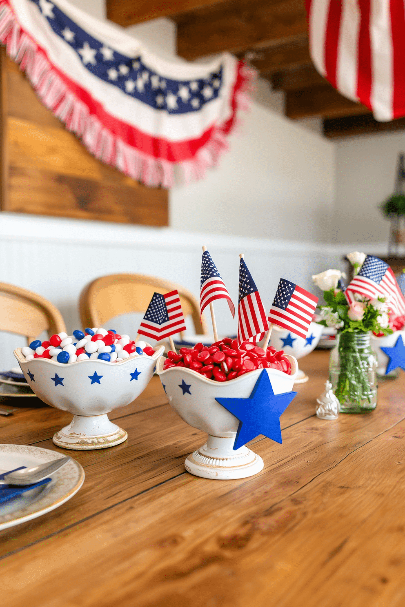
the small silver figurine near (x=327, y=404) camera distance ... 1254 mm.
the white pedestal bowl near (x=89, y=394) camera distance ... 1065 mm.
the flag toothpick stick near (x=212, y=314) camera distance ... 1094 mm.
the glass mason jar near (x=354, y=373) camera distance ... 1341 mm.
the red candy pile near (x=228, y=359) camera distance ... 983 mm.
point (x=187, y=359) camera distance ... 1011 mm.
